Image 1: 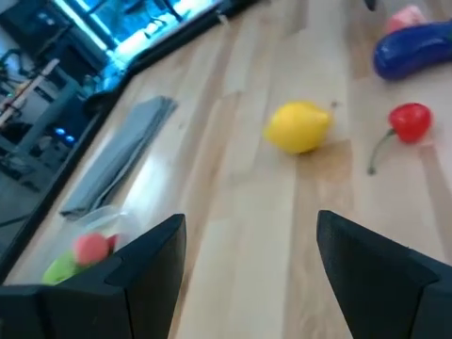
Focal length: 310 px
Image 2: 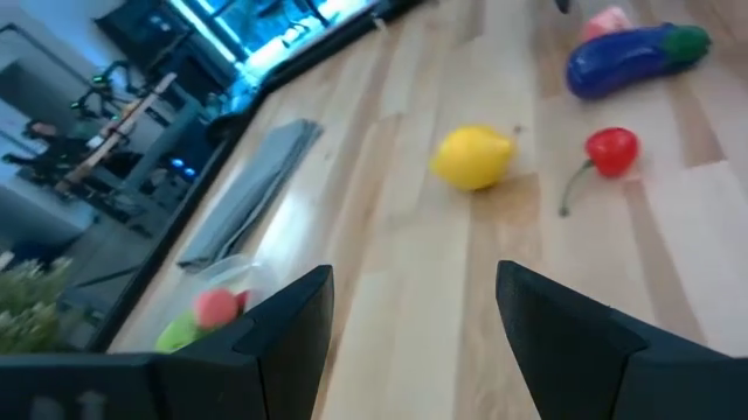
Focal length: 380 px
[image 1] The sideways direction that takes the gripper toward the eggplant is right.
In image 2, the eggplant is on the right.
